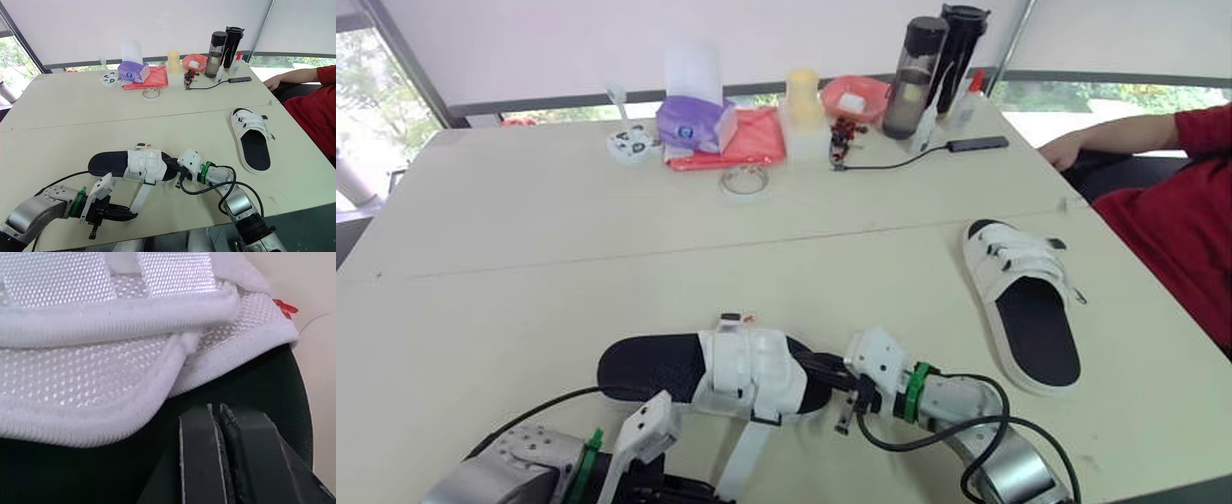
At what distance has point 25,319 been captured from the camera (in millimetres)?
88

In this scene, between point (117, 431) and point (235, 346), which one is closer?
point (117, 431)

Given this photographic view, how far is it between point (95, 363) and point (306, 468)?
0.044 m

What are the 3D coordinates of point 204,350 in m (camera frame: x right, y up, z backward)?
(0.009, 0.007, -0.112)

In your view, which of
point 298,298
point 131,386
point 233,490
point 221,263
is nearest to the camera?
point 233,490

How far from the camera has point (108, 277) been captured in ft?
0.312

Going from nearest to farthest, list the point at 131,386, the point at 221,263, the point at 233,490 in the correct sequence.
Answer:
the point at 233,490 < the point at 131,386 < the point at 221,263

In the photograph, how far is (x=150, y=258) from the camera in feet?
0.334

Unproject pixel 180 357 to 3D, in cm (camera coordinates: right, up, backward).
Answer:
(0.3, 0.4, -10.0)

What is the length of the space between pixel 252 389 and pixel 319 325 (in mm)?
55

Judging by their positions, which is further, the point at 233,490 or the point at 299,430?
the point at 299,430

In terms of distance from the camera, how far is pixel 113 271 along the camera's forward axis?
3.79 inches

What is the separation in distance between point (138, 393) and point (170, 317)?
0.061 feet

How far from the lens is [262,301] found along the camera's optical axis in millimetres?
123

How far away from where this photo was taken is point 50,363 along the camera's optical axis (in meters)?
0.087

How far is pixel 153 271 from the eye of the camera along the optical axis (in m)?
0.100

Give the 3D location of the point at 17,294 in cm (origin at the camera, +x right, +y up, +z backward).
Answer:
(-2.9, 1.7, -9.0)

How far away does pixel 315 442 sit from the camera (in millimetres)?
119

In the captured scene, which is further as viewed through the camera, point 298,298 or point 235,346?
point 298,298

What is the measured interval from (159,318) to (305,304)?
0.087 meters

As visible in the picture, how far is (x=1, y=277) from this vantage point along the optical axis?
91 mm

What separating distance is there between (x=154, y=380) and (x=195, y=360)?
0.020 metres

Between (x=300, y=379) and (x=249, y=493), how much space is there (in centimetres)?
6.9
